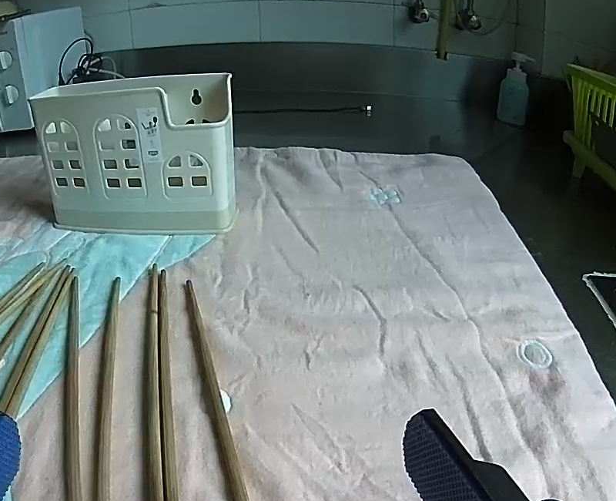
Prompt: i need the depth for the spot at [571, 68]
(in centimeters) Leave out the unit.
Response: 69.3

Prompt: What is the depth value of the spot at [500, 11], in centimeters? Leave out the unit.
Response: 102.1

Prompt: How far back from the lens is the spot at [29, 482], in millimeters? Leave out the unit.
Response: 204

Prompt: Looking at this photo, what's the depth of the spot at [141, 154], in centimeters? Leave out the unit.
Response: 40.6

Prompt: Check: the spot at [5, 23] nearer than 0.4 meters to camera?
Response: no

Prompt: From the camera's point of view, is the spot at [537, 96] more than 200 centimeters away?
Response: no

